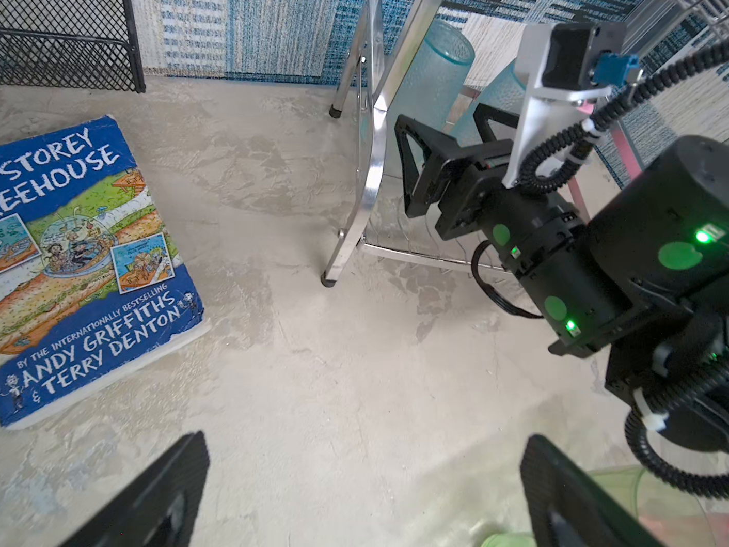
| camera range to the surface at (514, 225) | 24.0cm |
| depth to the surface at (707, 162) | 16.0cm |
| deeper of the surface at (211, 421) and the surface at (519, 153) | the surface at (211, 421) |
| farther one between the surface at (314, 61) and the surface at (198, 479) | the surface at (314, 61) |
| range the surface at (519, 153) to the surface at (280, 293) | 23.1cm |
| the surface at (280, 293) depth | 33.4cm |
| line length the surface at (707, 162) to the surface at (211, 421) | 33.9cm |
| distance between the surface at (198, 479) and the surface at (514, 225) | 22.4cm |
